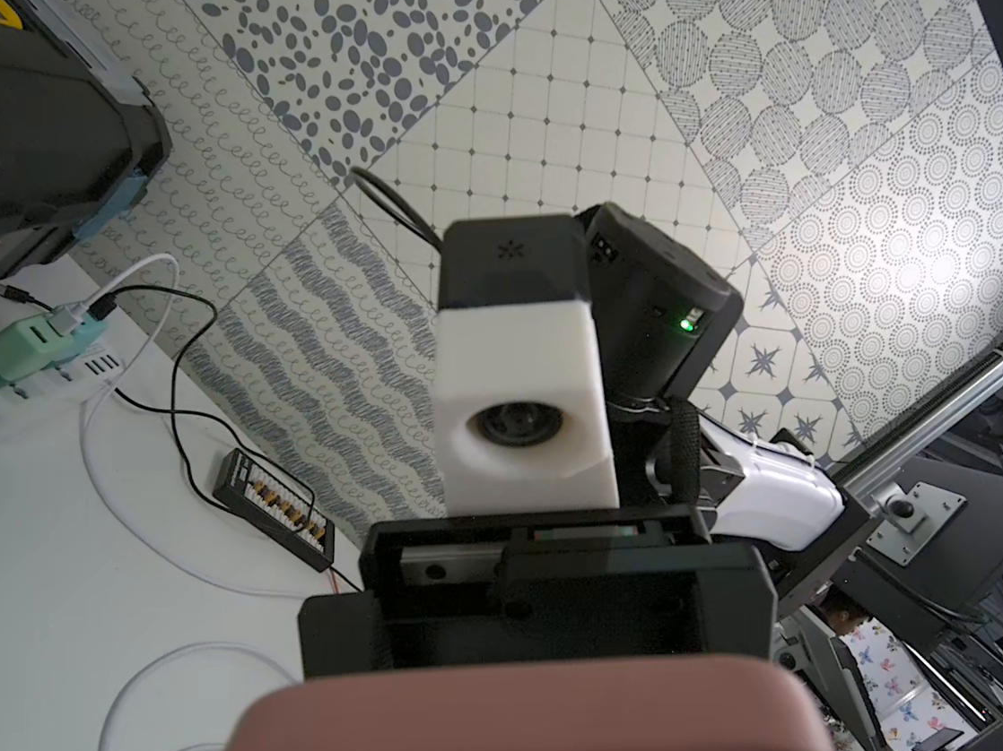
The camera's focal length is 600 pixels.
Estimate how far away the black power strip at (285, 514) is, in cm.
58.7
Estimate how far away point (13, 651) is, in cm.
32.9
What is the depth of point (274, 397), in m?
0.704
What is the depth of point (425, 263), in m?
0.677
